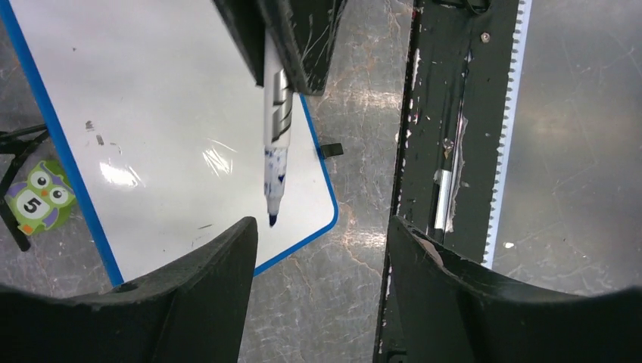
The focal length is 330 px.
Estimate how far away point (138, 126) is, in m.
0.221
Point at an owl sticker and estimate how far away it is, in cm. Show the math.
Location: (41, 197)
Edges: (28, 174), (54, 226)
Apparent size = sqrt((54 - 28)**2 + (226 - 174)**2) = 58 px
Real size ~ 5.7 cm
Distance from the camera = focal length * real size / apparent size = 330 * 5.7 / 58 = 32.4 cm
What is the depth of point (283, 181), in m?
0.126
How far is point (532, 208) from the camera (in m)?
0.394
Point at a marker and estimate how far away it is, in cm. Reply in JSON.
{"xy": [277, 92], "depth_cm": 10.9}
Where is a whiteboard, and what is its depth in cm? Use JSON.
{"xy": [148, 94], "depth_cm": 22.8}
